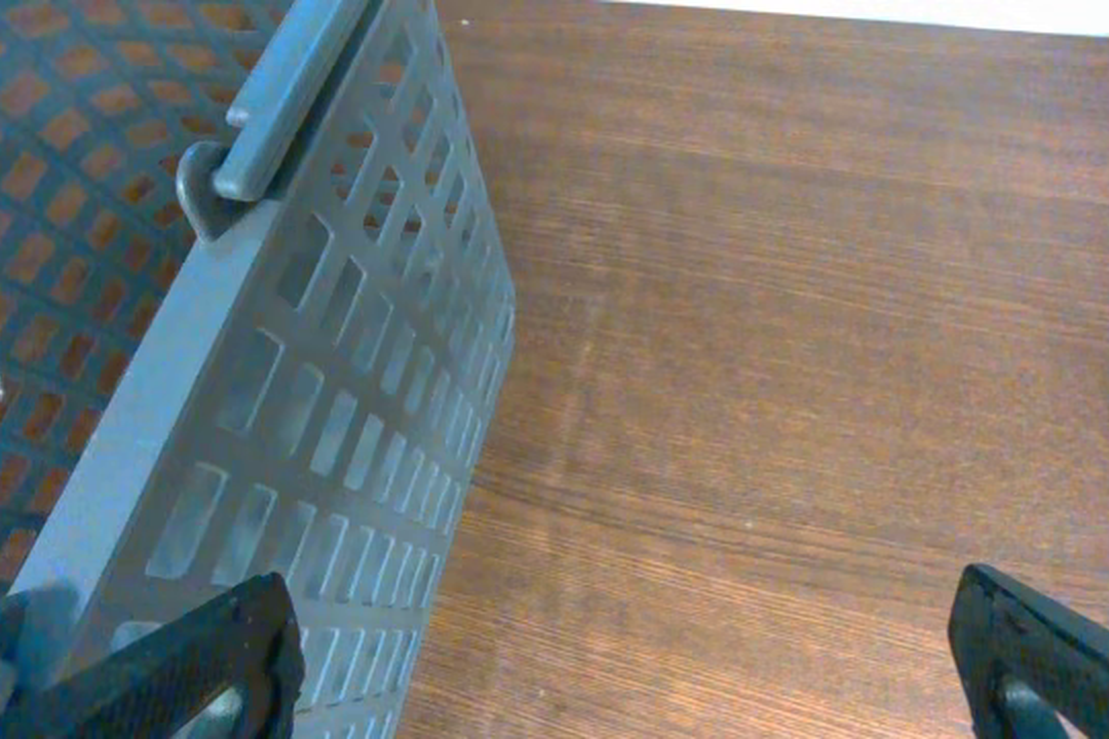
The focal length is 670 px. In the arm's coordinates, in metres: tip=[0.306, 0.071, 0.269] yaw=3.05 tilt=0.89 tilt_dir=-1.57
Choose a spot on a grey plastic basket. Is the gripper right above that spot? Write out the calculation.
Grey plastic basket: pixel (278, 454)
Spot straight below the gripper: (692, 658)
Offset right in the picture ≈ -0.108 m
Offset up in the picture ≈ 0.047 m
Picture right, in the arm's axes = (cos(yaw), sin(yaw)) = (cos(3.05), sin(3.05)) = (-0.996, 0.091)
Picture up, in the arm's axes = (-sin(yaw), cos(yaw)) = (-0.091, -0.996)
Move = offset right * picture right + offset up * picture up = -0.108 * (-0.996, 0.091) + 0.047 * (-0.091, -0.996) = (0.103, -0.057) m
Target = tip + move = (0.306, 0.071) + (0.103, -0.057) = (0.409, 0.014) m
Distance to move = sqrt(0.103^2 + (-0.057)^2) = 0.118 m
Lined up (within 0.02 m)? 0.118 >= 0.02, so no
